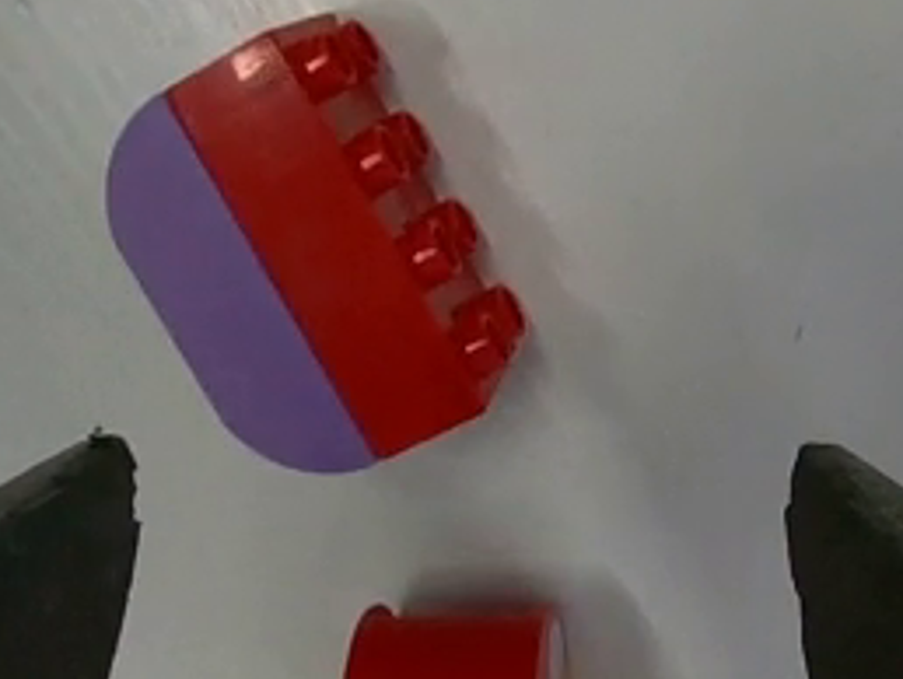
Give an estimate of the overall length of the purple brick.
(A) 121 mm (B) 57 mm
-> B
How far is the purple brick from where the picture was taken?
(A) 201 mm (B) 110 mm
-> A
